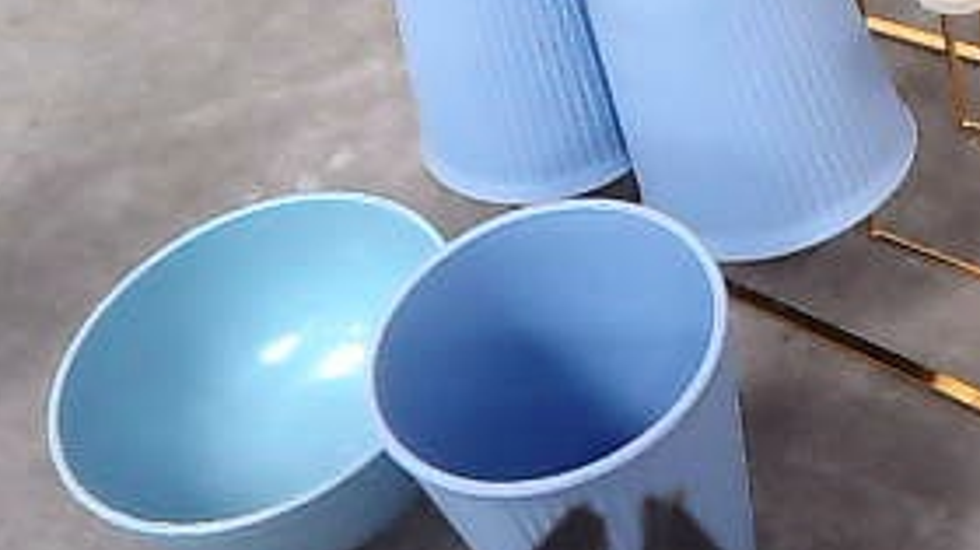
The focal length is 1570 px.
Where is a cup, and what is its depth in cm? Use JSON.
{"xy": [554, 373], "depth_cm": 38.0}
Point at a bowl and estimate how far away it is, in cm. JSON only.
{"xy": [211, 390], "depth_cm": 48.3}
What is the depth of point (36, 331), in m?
0.556
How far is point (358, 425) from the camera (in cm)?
47.7
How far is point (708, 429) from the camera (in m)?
0.327
